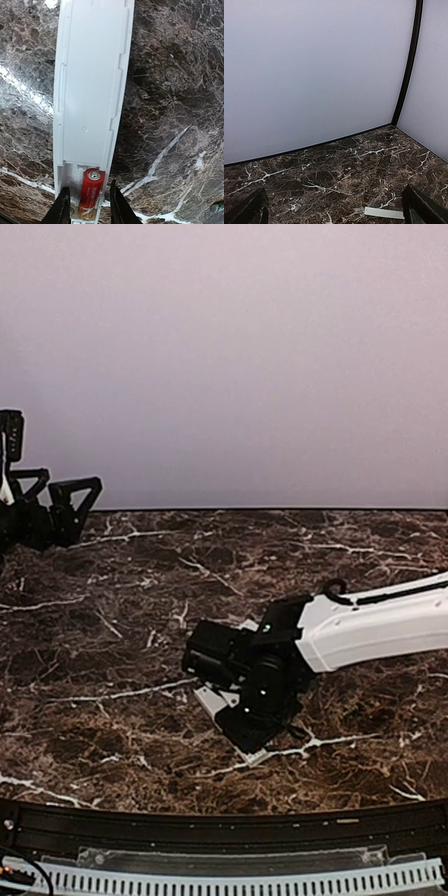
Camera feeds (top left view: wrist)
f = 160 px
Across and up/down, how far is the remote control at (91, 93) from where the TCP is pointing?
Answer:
0.1 cm right, 6.7 cm up
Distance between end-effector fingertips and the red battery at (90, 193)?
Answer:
1.5 cm
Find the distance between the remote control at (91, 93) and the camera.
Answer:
6.3 cm
